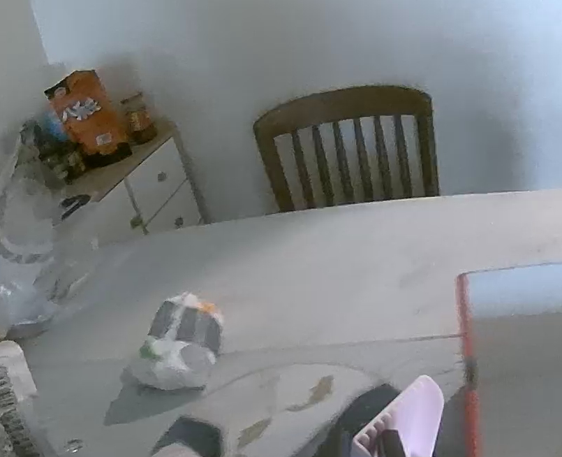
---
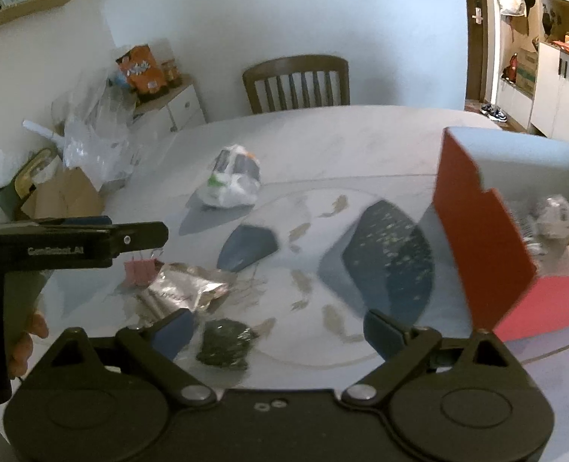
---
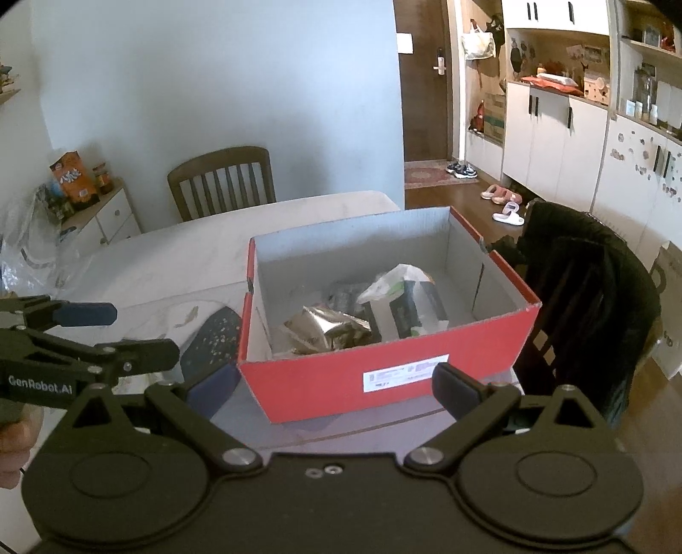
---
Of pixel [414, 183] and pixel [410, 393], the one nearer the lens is pixel [410, 393].
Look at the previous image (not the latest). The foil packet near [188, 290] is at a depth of 26.4 cm.
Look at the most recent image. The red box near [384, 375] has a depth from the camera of 27.3 cm.
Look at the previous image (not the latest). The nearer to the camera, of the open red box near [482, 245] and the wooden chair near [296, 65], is the open red box.
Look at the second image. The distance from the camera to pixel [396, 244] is 30.0 cm.
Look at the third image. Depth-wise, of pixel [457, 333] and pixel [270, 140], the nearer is pixel [457, 333].
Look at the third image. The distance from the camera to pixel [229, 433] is 30.7 cm.
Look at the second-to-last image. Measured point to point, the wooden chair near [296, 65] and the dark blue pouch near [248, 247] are 103.1 cm apart.
